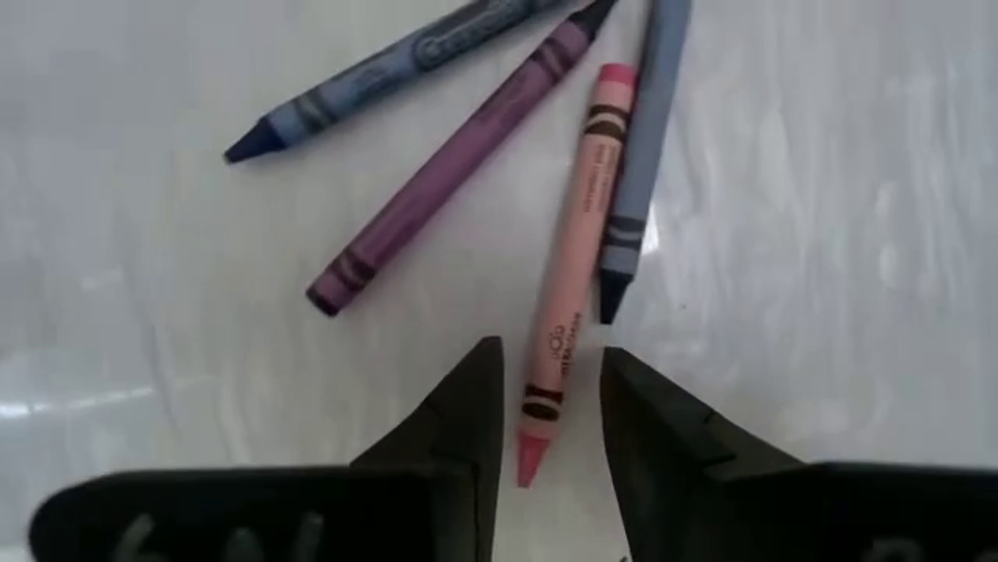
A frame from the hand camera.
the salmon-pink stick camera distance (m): 0.105
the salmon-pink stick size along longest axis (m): 0.091
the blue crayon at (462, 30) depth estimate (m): 0.104
